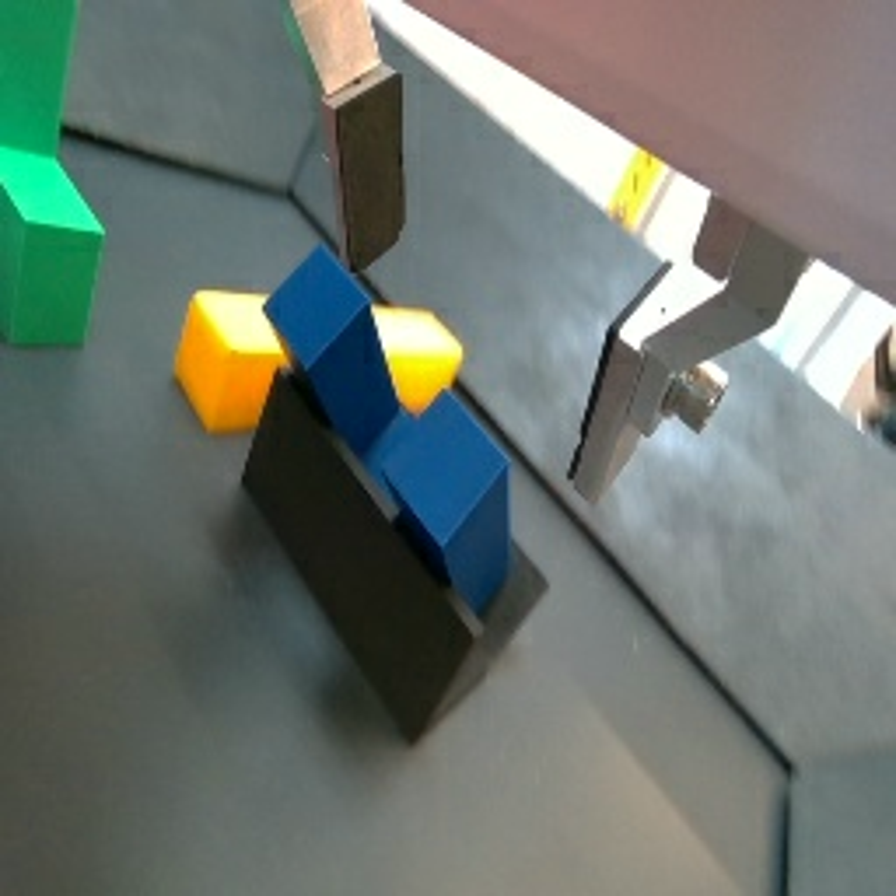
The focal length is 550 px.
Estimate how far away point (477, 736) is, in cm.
22.9
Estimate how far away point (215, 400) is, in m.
0.256
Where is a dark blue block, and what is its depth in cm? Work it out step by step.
Position in the image: (323, 323)
Edge pixels: (306, 372), (374, 329)
Span in pixels = √((374 - 306)² + (372 - 329)²) = 80 px
Real span ≈ 3.0 cm
Distance from the camera = focal length × real span / span in pixels = 550 × 3.0 / 80 = 20.6 cm
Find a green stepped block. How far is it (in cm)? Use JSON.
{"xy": [50, 243], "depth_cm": 22.2}
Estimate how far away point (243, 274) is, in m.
0.387
